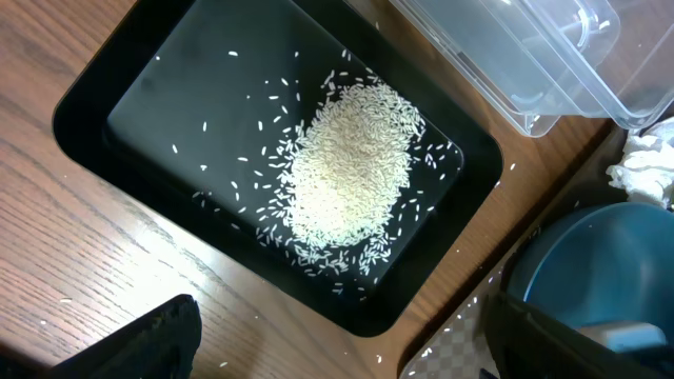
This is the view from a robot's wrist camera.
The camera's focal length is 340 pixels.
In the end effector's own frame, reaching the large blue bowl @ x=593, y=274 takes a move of 25.9 cm to the right, 15.7 cm down and 20.3 cm forward.
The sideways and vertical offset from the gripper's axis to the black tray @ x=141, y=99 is 14.1 cm to the left and 2.4 cm up.
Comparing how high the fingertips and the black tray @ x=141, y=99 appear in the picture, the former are lower.
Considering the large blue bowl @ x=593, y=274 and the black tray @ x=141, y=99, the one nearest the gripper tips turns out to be the black tray.
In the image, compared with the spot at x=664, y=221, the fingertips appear lower.
